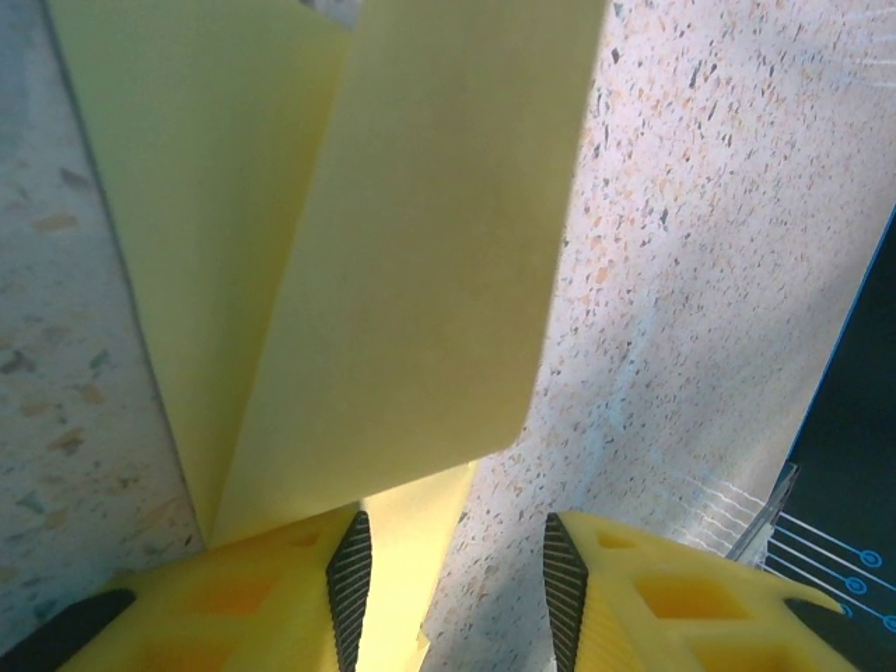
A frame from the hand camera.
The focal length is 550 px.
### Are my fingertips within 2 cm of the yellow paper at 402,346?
no

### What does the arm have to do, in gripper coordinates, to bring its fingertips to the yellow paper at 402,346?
0.9 cm left, 3.2 cm up, 0.8 cm forward

